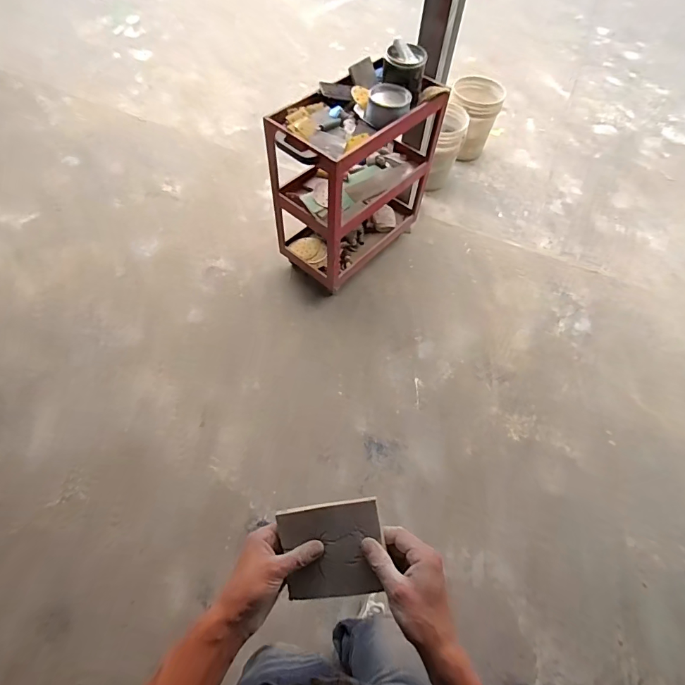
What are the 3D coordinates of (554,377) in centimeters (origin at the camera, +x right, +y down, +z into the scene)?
(92.0, 15.1, 174.4)

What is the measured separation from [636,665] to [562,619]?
8.72 inches

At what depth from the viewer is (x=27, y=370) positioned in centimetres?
160.3

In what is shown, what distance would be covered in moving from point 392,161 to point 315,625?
1792 millimetres

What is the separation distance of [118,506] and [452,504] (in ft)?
3.76

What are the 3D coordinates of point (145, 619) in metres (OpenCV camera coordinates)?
(-0.596, 0.836, 1.218)

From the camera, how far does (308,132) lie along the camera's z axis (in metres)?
1.34

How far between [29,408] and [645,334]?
2.58 metres

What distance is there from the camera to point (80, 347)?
5.564ft

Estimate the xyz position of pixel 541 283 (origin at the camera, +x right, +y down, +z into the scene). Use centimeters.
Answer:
(97.3, -28.7, 196.7)

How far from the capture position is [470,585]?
4.252ft

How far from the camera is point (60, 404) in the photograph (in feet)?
5.06

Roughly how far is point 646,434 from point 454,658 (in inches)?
65.20

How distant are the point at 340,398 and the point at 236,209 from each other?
125.5 cm

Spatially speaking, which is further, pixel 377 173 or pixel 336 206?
pixel 377 173

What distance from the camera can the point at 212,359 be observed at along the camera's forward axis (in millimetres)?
1695

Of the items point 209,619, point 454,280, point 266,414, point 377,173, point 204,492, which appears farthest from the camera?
point 454,280

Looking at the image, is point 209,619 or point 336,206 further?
point 336,206

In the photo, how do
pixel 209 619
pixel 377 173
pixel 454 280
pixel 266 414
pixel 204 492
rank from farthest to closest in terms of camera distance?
pixel 454 280 > pixel 377 173 > pixel 266 414 > pixel 204 492 > pixel 209 619

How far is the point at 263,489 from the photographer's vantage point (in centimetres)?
145.0

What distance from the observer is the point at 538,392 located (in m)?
1.74

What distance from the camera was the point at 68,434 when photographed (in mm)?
1490

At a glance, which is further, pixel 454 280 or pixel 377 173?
pixel 454 280
